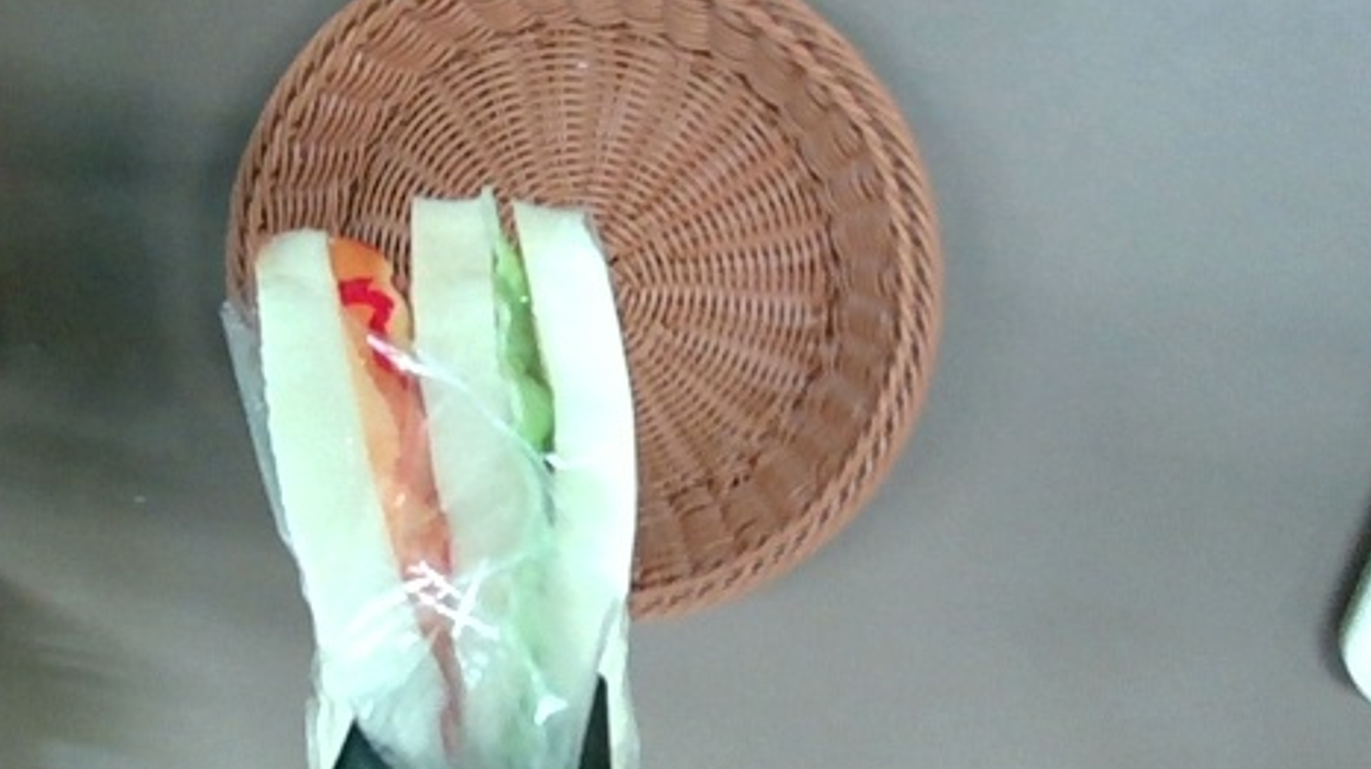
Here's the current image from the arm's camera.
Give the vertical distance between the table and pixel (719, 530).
approximately 0.039 m
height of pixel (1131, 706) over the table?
approximately 0.000 m
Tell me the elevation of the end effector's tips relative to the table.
approximately 0.360 m
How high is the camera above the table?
approximately 0.498 m
